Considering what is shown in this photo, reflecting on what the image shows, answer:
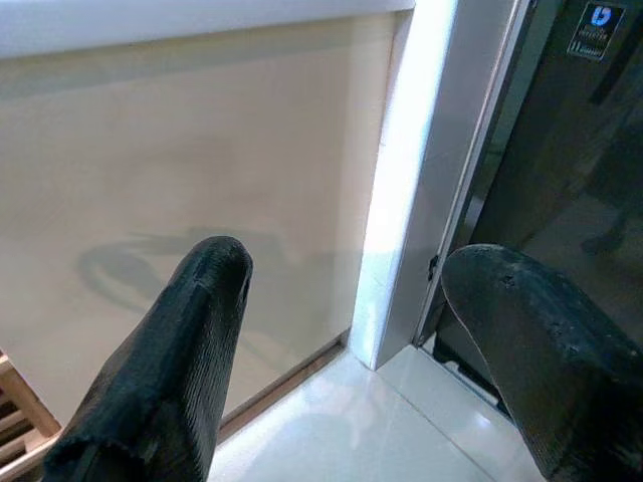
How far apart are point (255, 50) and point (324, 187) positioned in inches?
8.78

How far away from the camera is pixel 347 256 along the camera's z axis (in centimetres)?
70.9

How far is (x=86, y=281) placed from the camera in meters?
0.411

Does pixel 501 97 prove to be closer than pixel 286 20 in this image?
No

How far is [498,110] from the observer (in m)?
0.610

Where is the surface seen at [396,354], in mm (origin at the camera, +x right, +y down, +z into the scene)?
(178, 281, 964)

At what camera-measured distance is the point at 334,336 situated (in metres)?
0.864

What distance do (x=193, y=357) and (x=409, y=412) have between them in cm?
92.3

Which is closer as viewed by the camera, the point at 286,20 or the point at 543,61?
the point at 286,20

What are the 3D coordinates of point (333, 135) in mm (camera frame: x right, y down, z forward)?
(15, -130, 526)

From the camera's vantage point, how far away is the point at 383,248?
0.716 m

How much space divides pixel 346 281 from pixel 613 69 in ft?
1.650

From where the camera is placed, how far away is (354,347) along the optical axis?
0.921 meters

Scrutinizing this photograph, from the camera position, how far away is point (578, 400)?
0.207ft

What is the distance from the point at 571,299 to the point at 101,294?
1.499ft

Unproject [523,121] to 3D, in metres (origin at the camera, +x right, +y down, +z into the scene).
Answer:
(0.317, -0.180, 0.636)

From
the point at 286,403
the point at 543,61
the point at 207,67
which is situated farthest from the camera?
the point at 286,403

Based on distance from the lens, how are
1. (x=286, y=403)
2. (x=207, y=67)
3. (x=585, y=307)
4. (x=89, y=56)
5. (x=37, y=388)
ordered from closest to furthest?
(x=585, y=307)
(x=89, y=56)
(x=207, y=67)
(x=37, y=388)
(x=286, y=403)

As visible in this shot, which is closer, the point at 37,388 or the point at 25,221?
the point at 25,221

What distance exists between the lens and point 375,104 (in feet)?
1.787

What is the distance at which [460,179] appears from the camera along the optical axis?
0.667 meters

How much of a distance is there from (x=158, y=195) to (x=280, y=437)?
0.629 m

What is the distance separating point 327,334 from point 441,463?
1.121ft
